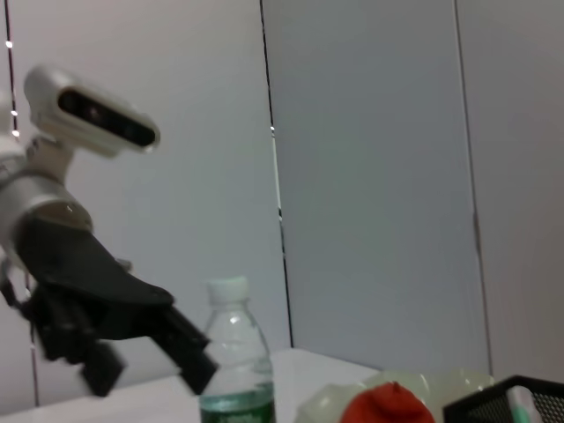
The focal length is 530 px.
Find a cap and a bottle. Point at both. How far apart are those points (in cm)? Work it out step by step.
Cap: pixel (226, 291), depth: about 41.1 cm
Bottle: pixel (238, 396), depth: about 40.1 cm
Difference across the image: about 7.7 cm
Depth difference = 41.1 - 40.1 = 1.0 cm
Distance = sqrt(difference across the image^2 + depth difference^2) = sqrt(7.7^2 + 1.0^2) = 7.8 cm
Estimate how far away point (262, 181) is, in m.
0.92
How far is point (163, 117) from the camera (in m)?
0.84
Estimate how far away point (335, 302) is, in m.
0.82
